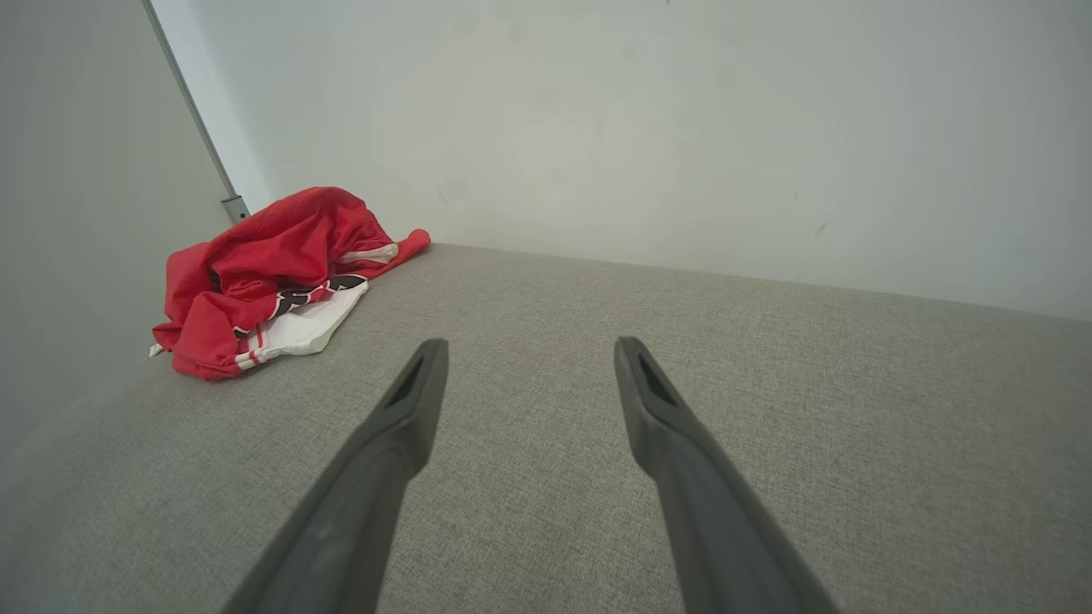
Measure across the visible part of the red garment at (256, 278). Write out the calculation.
Physical size ≈ 23.5 cm
Opposite edges: (160, 344), (365, 205)
Size in pixels = √((365 − 160)² + (344 − 205)²) = 248 px
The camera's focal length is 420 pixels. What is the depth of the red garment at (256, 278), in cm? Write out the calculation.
Depth = focal length × physical size ÷ size in pixels = 420 × 23.5 ÷ 248 = 39.8 cm
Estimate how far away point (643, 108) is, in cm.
48.9
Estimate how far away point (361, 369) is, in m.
0.30
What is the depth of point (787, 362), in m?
0.25
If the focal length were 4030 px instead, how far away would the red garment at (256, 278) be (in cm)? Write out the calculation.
Depth = focal length × physical size ÷ size in pixels = 4030 × 23.5 ÷ 248 = 381.9 cm
